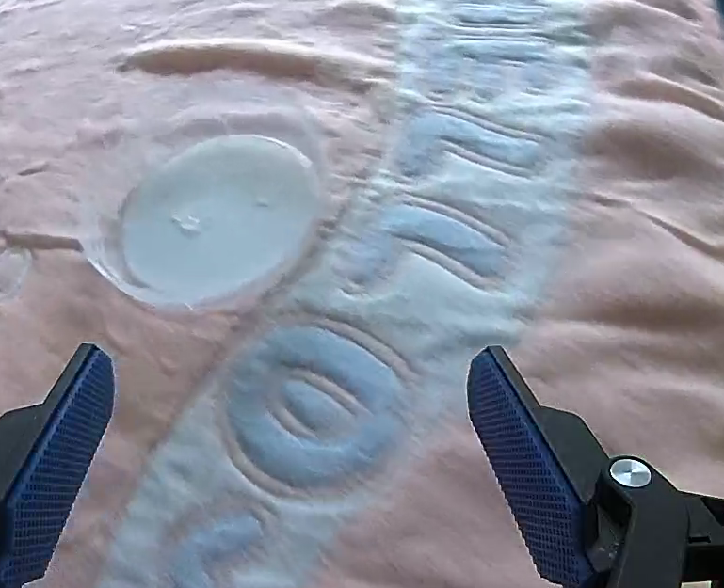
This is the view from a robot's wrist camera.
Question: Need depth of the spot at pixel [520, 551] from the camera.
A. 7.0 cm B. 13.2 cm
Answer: B. 13.2 cm

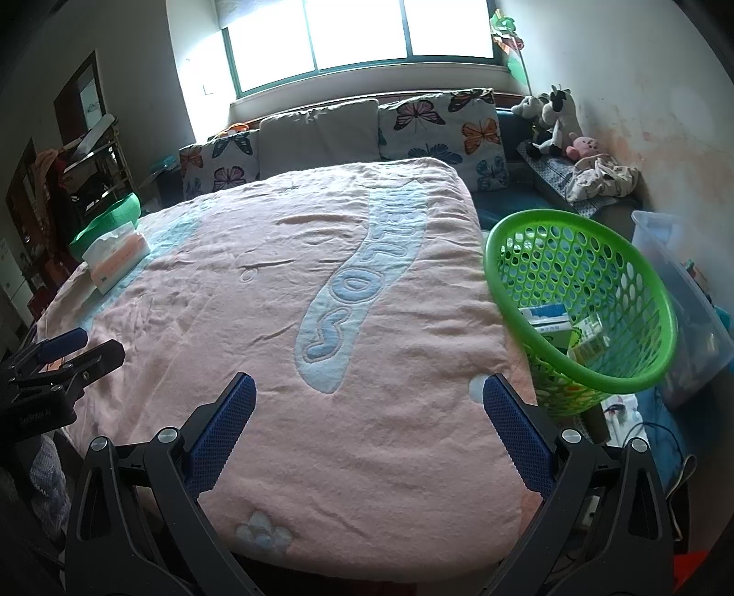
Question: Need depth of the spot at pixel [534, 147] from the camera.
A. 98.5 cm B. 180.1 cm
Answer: A. 98.5 cm

